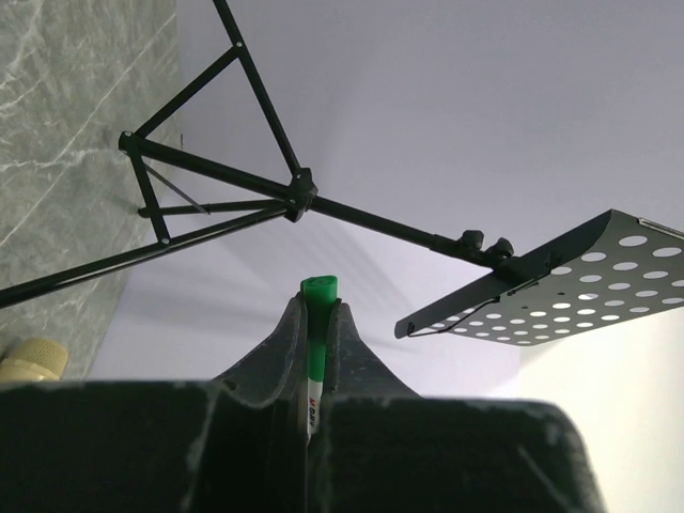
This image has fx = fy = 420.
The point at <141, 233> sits 72 centimeters from the camera.
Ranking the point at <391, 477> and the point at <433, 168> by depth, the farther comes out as the point at <433, 168>.
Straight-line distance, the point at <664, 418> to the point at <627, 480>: 22 centimeters.
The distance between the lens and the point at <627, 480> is 100 centimeters.
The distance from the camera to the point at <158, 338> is 75 centimeters.
